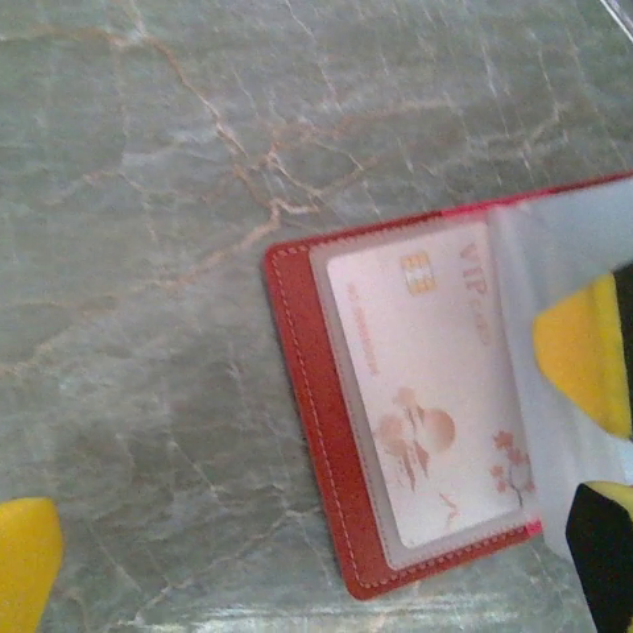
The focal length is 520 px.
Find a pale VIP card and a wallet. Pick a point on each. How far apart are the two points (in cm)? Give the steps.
Pale VIP card: at (416, 297), depth ≈ 16.3 cm
Wallet: at (451, 455), depth ≈ 15.9 cm
Gap in the image plane ≈ 5.0 cm
Depth gap = 16.3 - 15.9 = 0.4 cm
Total distance = sqrt(gap in the image plane^2 + depth gap^2) = sqrt(5.0^2 + 0.4^2) = 5.0 cm
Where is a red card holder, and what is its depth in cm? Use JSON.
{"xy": [369, 576], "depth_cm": 14.9}
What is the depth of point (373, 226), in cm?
16.2
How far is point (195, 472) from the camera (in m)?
0.146
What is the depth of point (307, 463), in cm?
15.3
